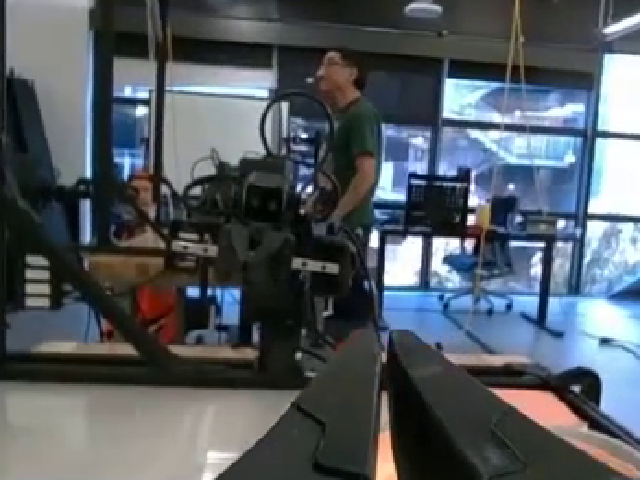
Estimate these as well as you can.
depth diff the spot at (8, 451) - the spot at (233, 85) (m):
-3.18
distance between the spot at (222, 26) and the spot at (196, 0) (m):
0.21
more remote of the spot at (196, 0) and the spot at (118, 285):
spot at (196, 0)
